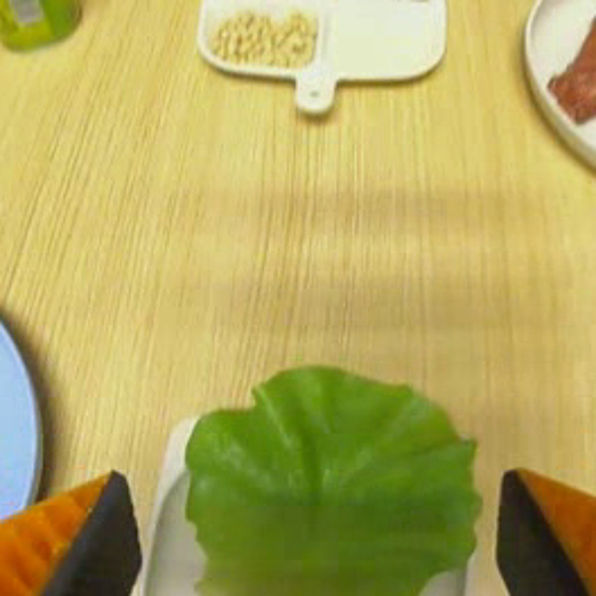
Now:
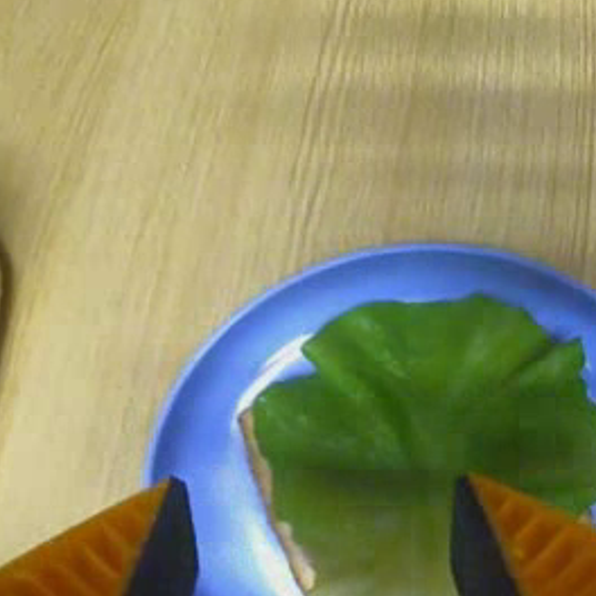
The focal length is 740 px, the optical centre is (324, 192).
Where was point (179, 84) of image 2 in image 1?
out of view
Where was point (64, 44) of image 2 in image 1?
out of view
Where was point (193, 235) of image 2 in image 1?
out of view
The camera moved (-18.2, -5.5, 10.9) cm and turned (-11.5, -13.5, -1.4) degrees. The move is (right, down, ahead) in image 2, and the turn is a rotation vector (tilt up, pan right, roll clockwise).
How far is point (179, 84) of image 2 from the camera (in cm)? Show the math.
Same point in image 1: out of view, so can't triangulate
Depth ≈ 36.3 cm
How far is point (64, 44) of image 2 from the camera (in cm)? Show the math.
Same point in image 1: out of view, so can't triangulate
Depth ≈ 39.2 cm
